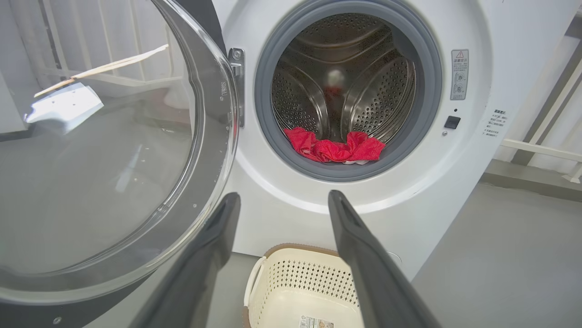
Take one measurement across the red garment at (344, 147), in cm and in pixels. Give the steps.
Real span ≈ 21.1 cm
Edges: (291, 143), (381, 150)
Apparent span = √((381 - 291)² + (150 - 143)²) = 90 px
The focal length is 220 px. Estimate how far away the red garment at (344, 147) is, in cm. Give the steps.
Depth = focal length · real span / apparent span = 220 · 21.1 / 90 = 51.6 cm
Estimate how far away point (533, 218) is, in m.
1.044
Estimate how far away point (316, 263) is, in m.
0.584
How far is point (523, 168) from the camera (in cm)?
136.6
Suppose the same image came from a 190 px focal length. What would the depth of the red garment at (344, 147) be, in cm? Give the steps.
Depth = focal length · real span / apparent span = 190 · 21.1 / 90 = 44.5 cm
